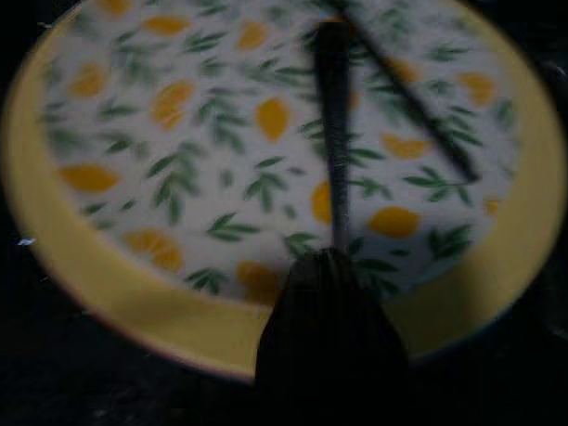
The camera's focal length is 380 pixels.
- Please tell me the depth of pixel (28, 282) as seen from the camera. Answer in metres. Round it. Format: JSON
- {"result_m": 0.13}
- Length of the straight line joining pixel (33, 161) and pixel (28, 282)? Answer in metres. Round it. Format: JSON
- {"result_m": 0.04}
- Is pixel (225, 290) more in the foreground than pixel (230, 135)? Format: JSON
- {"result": true}
